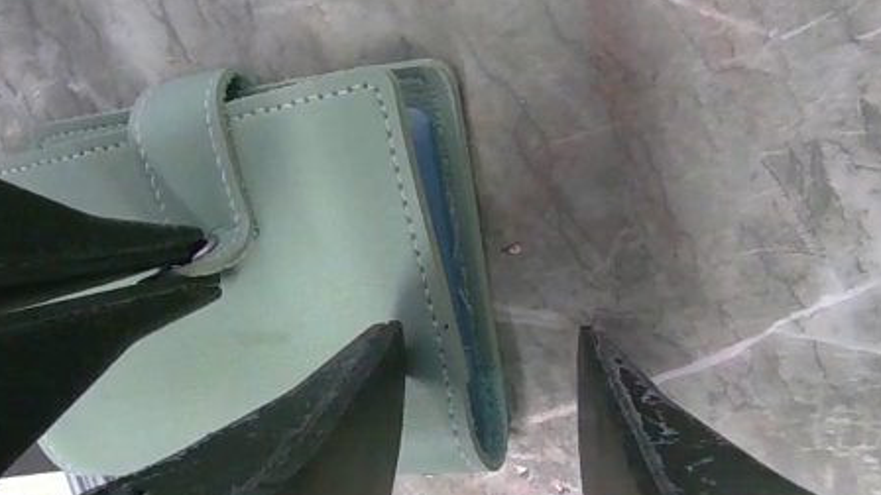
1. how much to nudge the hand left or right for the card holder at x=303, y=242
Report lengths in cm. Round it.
left by 3
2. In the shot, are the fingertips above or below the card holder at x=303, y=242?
below
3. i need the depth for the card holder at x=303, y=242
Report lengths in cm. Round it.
15
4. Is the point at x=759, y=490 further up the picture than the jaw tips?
no
